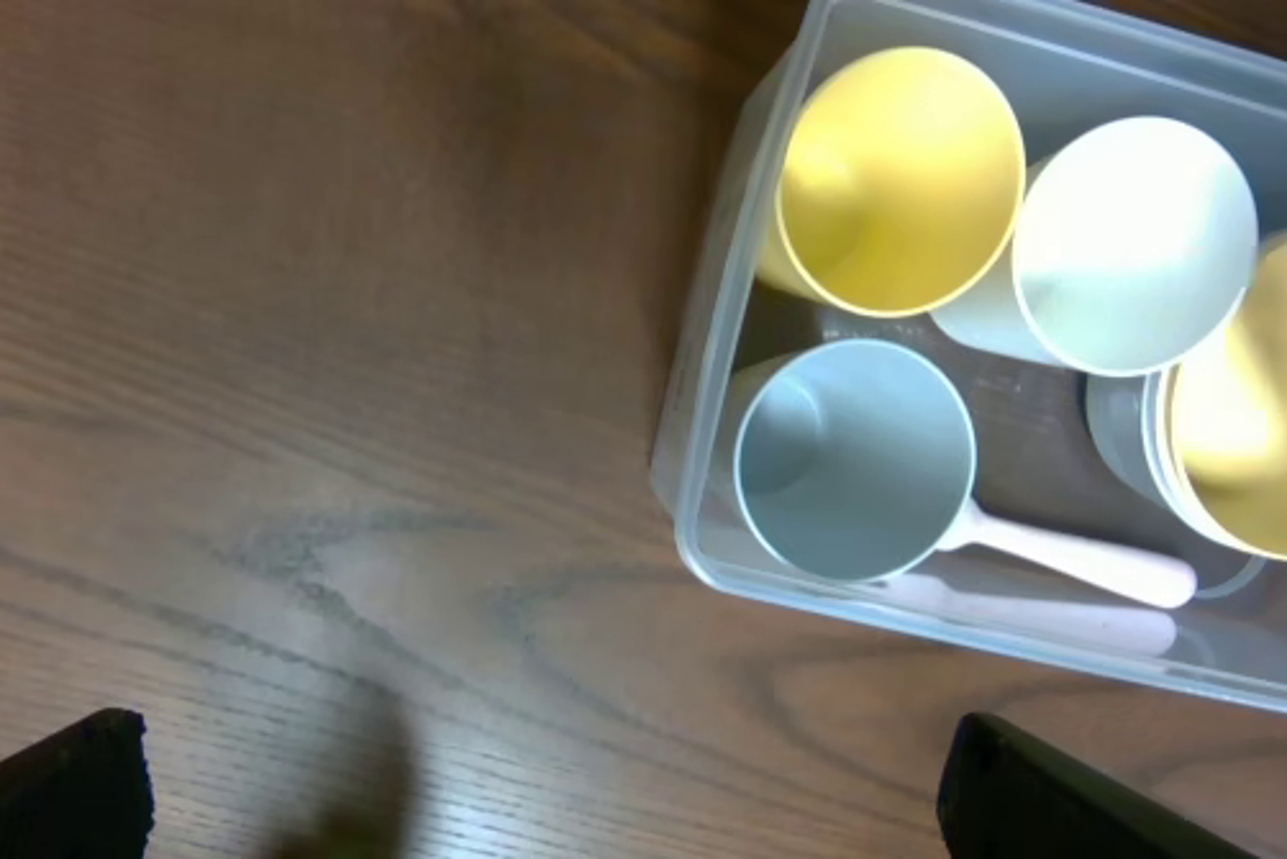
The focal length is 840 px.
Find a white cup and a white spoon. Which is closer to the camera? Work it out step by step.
White cup: pixel (1137, 244), depth ≈ 26.5 cm
White spoon: pixel (1054, 555), depth ≈ 35.1 cm
Comparison: 26.5 < 35.1
Answer: white cup
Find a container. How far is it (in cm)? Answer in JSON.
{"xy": [716, 385], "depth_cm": 24.2}
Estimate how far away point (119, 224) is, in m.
0.31
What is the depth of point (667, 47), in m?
0.32
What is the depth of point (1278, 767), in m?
0.38
